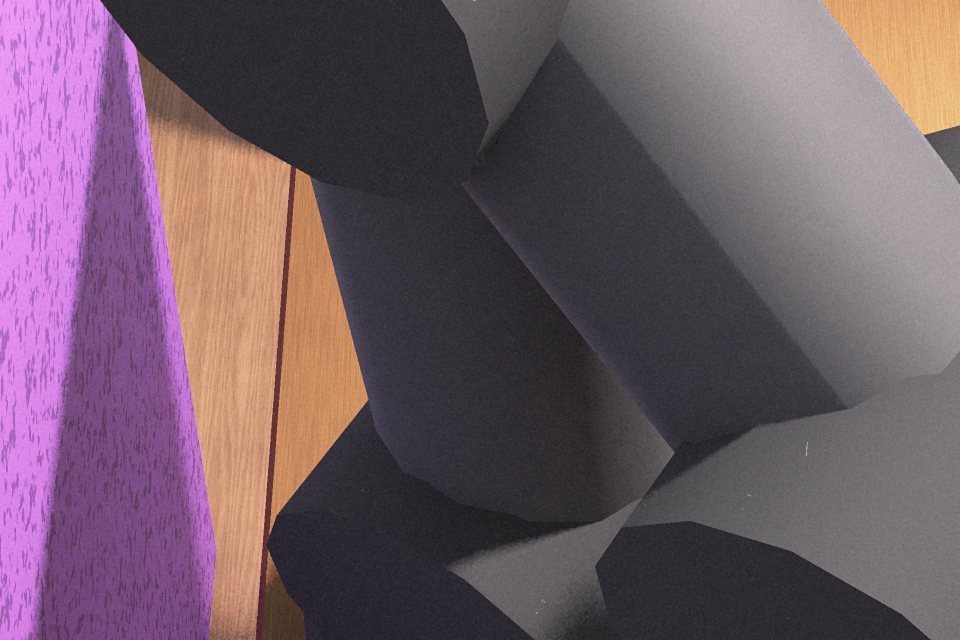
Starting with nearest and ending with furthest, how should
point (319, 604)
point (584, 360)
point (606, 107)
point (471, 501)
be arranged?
point (606, 107) < point (584, 360) < point (471, 501) < point (319, 604)

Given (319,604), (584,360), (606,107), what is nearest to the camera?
(606,107)

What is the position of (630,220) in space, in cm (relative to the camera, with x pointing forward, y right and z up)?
(49.8, 2.8, 1.8)

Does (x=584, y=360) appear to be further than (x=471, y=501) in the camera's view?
No

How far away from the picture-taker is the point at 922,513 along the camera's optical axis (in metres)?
0.49

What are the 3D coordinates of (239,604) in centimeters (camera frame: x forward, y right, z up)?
(162.6, -14.5, -17.2)

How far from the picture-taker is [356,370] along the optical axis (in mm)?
831

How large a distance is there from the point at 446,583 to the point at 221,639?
3.239ft

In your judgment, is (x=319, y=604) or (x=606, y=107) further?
(x=319, y=604)

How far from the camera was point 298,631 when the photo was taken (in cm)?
78.5

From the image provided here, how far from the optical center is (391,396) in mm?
628

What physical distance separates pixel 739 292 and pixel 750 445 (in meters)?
0.03

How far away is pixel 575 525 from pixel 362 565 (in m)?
0.06

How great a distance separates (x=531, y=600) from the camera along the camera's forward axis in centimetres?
64.3

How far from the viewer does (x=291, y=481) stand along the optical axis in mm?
811

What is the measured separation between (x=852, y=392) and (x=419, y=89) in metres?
0.10

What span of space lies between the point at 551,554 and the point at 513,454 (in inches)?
1.40

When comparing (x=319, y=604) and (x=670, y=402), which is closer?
(x=670, y=402)

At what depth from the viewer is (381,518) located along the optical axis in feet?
2.13

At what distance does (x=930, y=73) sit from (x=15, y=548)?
35.4 cm

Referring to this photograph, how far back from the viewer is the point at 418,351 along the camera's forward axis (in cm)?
60.0

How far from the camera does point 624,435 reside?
636mm

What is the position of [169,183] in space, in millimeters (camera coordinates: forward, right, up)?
(1787, -206, 91)
